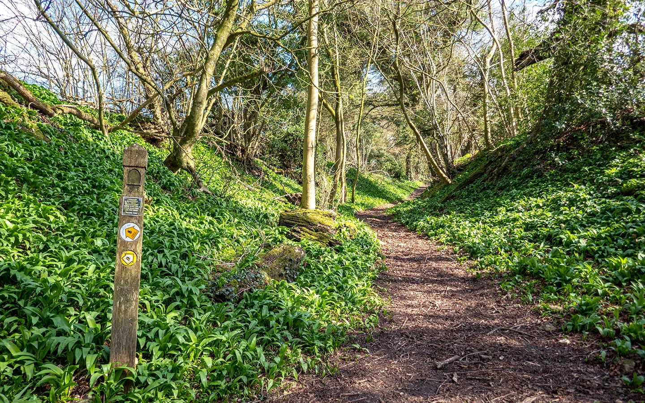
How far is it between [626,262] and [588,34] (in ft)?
23.6

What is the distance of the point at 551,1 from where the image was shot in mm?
8969

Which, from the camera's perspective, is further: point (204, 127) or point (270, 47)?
point (204, 127)

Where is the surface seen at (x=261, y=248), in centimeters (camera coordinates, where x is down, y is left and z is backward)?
(77, 101, -510)

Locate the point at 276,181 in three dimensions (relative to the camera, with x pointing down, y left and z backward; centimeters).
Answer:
(-87, 197, -1327)

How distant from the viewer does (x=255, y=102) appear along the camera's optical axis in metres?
12.2

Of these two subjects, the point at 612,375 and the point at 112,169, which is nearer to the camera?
the point at 612,375

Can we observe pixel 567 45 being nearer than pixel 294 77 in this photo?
Yes

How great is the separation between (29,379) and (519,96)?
47.1ft

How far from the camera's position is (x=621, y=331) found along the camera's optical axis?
2.86 meters

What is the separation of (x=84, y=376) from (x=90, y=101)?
9.84m

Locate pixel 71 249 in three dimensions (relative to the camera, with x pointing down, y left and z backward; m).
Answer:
(0.58, 3.04, -3.75)

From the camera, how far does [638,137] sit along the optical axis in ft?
22.2

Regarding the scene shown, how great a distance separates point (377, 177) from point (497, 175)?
16568mm

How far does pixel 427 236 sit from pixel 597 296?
507 centimetres

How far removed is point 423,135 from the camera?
66.5 ft

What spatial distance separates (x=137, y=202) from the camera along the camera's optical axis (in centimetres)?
249

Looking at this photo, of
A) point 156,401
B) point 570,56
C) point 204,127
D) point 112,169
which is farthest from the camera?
point 204,127

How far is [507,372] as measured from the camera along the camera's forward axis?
2.82 meters

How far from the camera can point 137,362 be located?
2.61 meters

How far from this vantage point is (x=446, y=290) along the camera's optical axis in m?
4.95

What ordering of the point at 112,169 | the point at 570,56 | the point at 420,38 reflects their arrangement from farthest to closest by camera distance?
1. the point at 420,38
2. the point at 570,56
3. the point at 112,169

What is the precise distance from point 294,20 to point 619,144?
7933 millimetres
